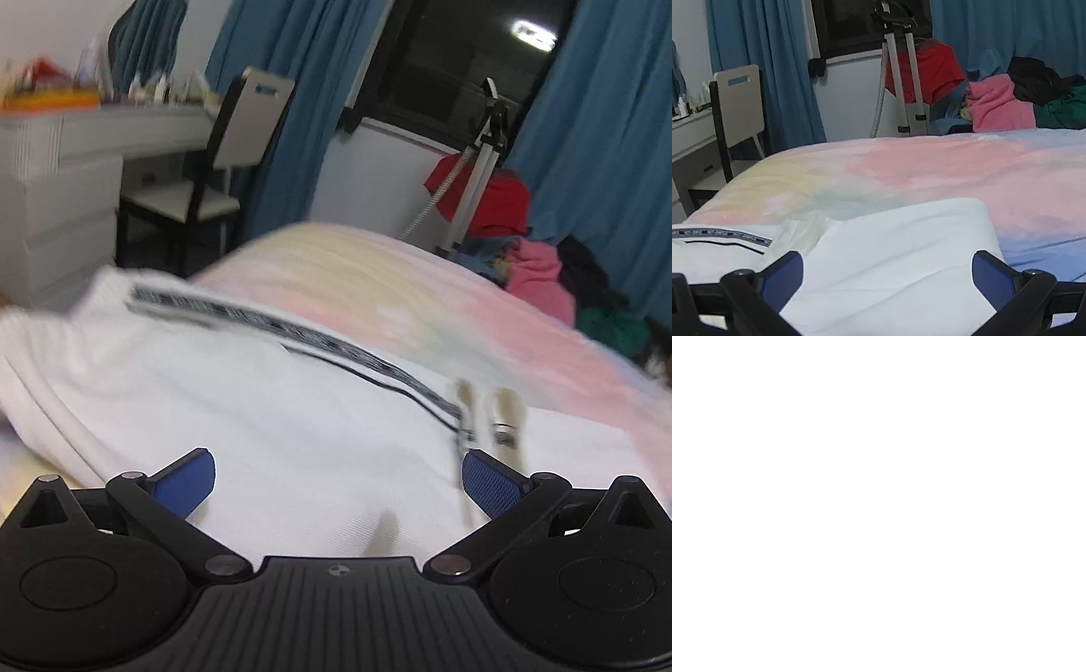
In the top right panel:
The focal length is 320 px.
Tell me how far it is between the point at [702, 195] and the garment steamer stand near [912, 76]. Roughly is fine.
=> 129 centimeters
how far is it the point at [871, 144] to the chair near [737, 120]
Roughly is fine.
=> 101 centimeters
Tell me: the chair near [737, 120] or the point at [696, 41], which is nearer the camera?
=> The chair near [737, 120]
From the camera's point of view, is the garment steamer stand near [912, 76] or the point at [1016, 163] farther away?
=> The garment steamer stand near [912, 76]
I'd like the distance from the camera to the point at [1033, 259]. Roughly is fine.
=> 33 centimeters
